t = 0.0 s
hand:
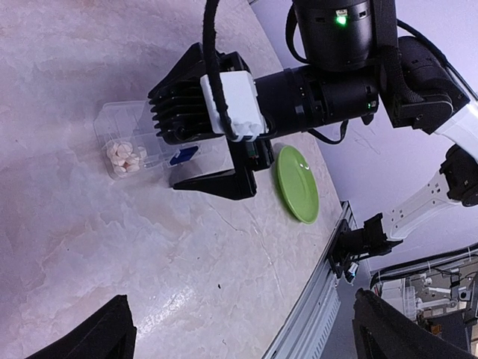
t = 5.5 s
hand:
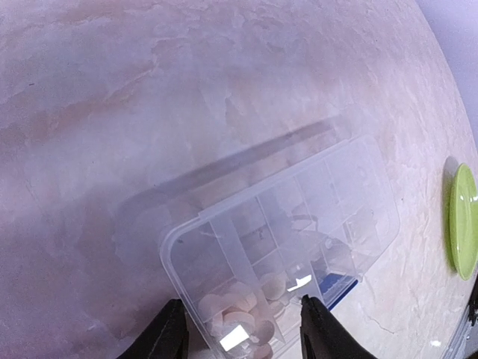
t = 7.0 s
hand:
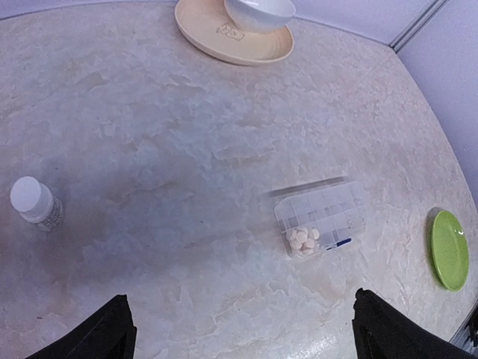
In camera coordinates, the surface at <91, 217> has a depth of 218 millimetres.
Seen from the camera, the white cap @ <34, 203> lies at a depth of 152 millimetres.
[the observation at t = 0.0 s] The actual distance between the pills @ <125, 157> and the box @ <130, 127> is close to 51 millimetres.
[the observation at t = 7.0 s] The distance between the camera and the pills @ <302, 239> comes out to 279 millimetres.
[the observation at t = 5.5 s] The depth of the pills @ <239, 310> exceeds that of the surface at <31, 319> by 40 millimetres.
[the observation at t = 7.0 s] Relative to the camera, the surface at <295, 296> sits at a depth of 253 millimetres.
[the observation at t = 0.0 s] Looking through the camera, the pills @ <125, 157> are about 207 millimetres away.
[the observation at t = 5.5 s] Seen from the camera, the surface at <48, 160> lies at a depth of 81 millimetres.
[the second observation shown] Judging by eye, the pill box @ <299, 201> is 132 millimetres from the camera.
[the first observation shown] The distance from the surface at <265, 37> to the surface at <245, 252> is 613 millimetres.
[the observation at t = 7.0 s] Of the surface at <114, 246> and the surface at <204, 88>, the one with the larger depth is the surface at <204, 88>.
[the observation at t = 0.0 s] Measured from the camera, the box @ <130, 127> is 244 millimetres away.
